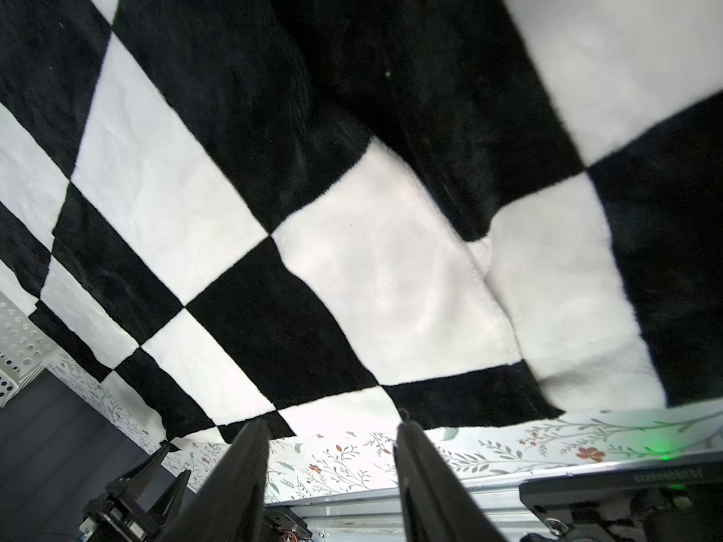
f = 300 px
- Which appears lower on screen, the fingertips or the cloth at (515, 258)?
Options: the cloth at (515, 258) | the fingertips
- the fingertips
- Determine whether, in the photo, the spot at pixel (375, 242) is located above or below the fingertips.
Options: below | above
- above
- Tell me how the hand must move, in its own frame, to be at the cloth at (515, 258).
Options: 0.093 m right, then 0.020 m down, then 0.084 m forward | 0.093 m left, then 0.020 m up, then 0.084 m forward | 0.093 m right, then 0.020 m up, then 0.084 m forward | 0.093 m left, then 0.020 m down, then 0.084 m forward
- 0.093 m right, then 0.020 m up, then 0.084 m forward
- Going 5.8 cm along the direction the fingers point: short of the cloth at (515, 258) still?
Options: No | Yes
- Yes
